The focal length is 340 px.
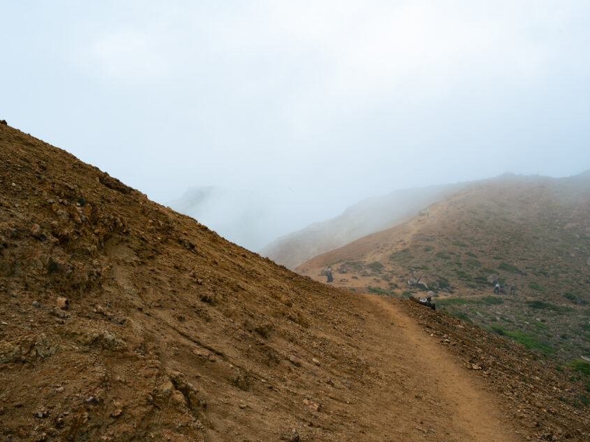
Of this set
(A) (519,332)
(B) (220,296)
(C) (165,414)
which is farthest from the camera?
(A) (519,332)

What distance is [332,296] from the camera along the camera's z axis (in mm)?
16792

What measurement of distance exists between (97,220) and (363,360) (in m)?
8.81

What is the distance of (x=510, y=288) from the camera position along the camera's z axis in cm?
3462

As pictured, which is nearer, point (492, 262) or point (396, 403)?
point (396, 403)

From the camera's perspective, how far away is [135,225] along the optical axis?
9833 millimetres

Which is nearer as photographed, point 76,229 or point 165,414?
point 165,414

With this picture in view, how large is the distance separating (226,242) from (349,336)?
6.55 m

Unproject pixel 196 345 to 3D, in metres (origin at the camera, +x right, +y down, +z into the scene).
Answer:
(-1.84, 2.37, 6.45)

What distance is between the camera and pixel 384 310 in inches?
705

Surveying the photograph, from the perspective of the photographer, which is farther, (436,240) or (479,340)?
(436,240)

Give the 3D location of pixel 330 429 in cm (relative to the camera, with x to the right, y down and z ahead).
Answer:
(71, 410, 652)

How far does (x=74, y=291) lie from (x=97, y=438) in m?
2.85

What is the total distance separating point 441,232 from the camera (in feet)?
159

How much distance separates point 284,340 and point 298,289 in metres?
5.69

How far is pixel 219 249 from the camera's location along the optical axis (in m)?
13.3

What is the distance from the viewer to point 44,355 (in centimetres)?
448

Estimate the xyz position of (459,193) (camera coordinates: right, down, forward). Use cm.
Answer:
(3557, -581, 7067)

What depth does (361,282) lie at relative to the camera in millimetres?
34828

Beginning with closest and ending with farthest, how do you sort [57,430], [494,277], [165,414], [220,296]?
[57,430] < [165,414] < [220,296] < [494,277]

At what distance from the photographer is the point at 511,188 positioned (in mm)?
69650

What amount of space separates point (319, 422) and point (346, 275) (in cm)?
3211

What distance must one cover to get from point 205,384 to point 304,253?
224 ft
